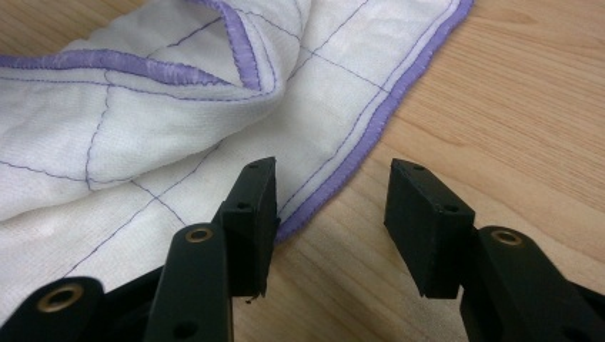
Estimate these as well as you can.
Give the pixel coordinates of a purple hem. Write "skip" for anything that's not in the picture.
<357, 150>
Give the depth of pixel <93, 204> relative to the camera.
114 millimetres.
What's the distance from my viewpoint to pixel <258, 27>?
111 millimetres.
